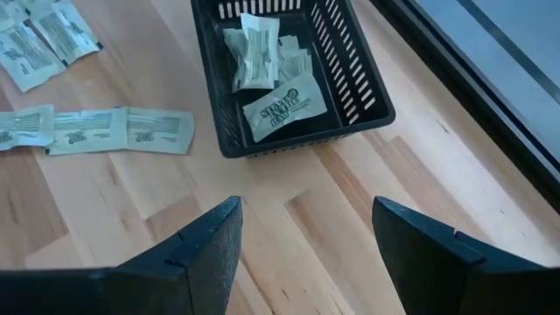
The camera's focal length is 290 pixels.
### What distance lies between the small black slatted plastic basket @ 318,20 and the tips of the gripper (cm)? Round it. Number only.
20

